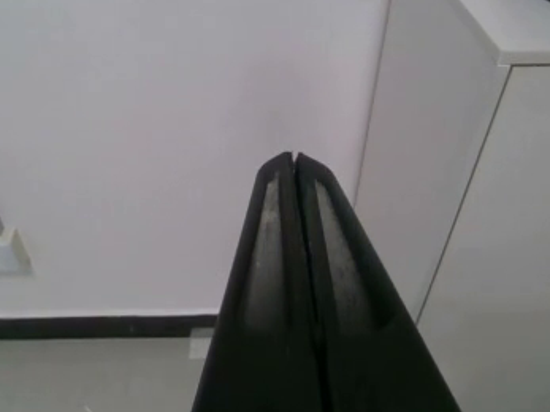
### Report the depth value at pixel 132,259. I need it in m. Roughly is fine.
1.00

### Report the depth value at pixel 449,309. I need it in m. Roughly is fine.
0.62

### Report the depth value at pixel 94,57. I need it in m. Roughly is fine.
0.71

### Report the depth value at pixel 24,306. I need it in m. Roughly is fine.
1.09

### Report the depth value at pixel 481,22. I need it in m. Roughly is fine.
0.42

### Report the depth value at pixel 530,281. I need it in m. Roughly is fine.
0.59

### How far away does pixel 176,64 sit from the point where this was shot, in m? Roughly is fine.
0.72

